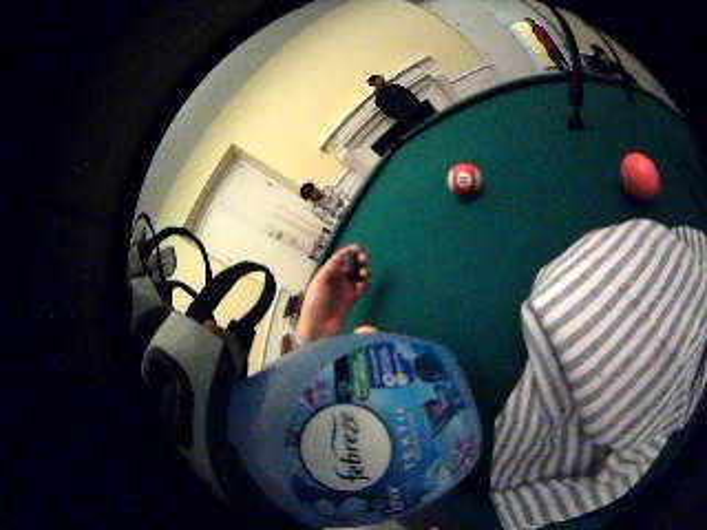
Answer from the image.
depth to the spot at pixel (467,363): 149 millimetres
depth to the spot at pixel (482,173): 264 millimetres
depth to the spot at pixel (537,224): 154 millimetres
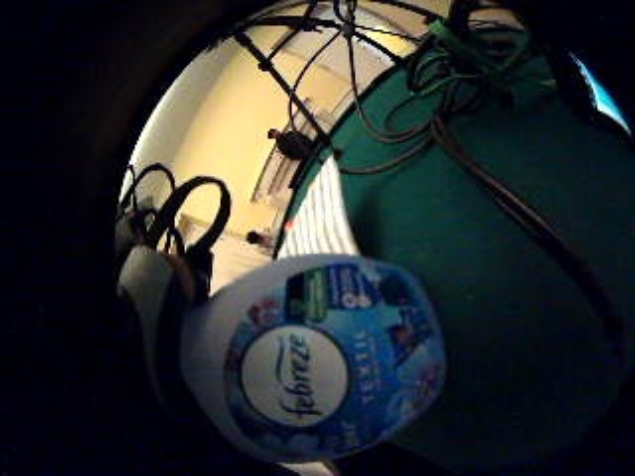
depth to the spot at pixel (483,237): 74 millimetres
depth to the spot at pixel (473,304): 68 millimetres
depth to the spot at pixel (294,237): 167 millimetres
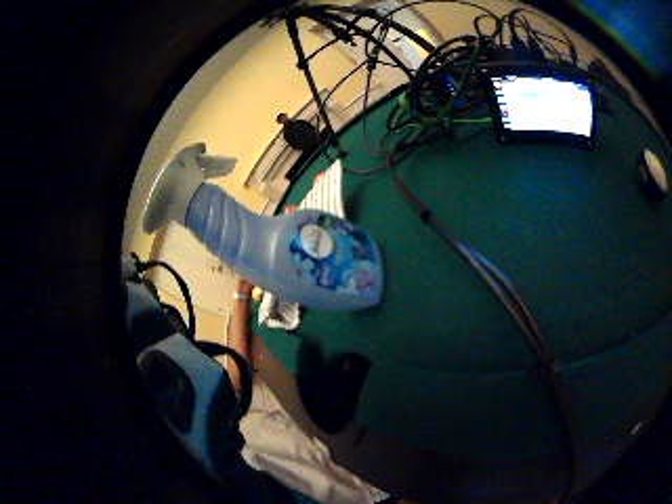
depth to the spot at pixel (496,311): 95 millimetres
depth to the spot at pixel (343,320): 204 millimetres
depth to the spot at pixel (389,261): 188 millimetres
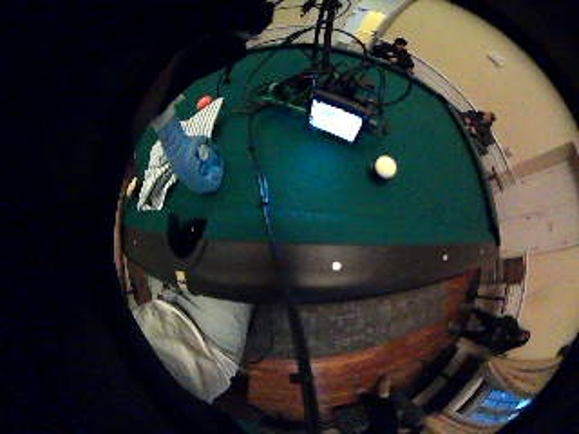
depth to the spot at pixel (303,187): 271 millimetres
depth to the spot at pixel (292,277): 243 millimetres
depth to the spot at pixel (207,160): 181 millimetres
